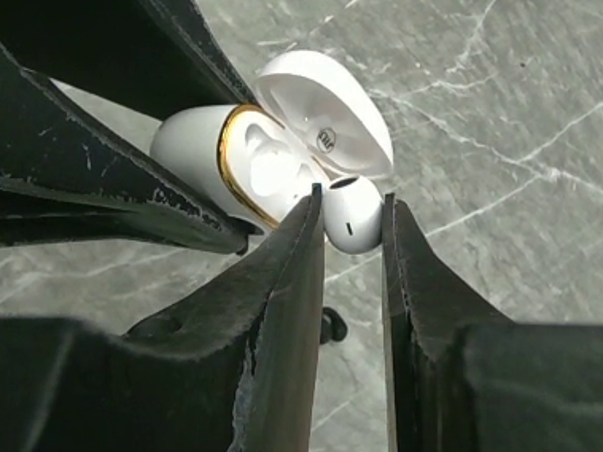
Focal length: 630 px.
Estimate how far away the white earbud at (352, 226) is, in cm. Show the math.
Real span ≈ 1.7 cm
Opposite edges: (352, 177), (352, 253)
Apparent span = 253 - 177 = 76 px
Distance = focal length × real span / apparent span = 630 × 1.7 / 76 = 14.1 cm
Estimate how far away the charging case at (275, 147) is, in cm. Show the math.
Real span ≈ 4.7 cm
Opposite edges: (199, 191), (368, 96)
Apparent span = √((368 - 199)² + (191 - 96)²) = 194 px
Distance = focal length × real span / apparent span = 630 × 4.7 / 194 = 15.3 cm
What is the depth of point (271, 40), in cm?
41.2
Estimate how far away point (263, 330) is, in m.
0.076
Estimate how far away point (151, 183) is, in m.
0.123
